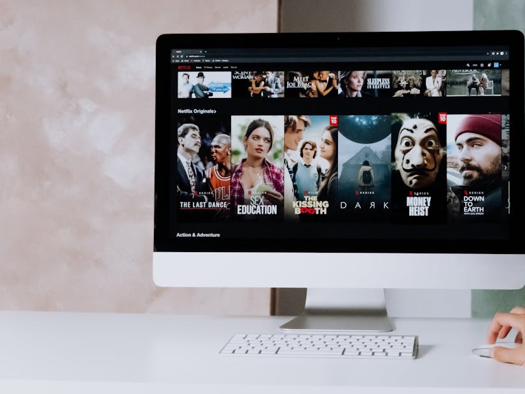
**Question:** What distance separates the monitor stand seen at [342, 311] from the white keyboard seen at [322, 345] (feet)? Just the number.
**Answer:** 0.8

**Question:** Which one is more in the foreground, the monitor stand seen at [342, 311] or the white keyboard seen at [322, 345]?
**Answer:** white keyboard

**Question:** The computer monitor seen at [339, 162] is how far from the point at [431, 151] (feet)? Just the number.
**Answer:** 0.5

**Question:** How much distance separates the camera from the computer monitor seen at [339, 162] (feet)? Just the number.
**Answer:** 5.1

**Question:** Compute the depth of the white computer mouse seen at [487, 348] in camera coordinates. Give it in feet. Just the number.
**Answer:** 4.7

